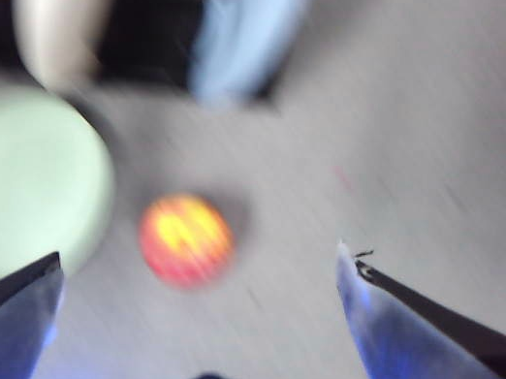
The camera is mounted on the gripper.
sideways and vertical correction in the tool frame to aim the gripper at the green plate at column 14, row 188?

195 mm left and 100 mm down

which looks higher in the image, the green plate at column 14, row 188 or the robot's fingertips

the green plate at column 14, row 188

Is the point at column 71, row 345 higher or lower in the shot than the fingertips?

lower

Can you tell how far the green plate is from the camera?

452 mm

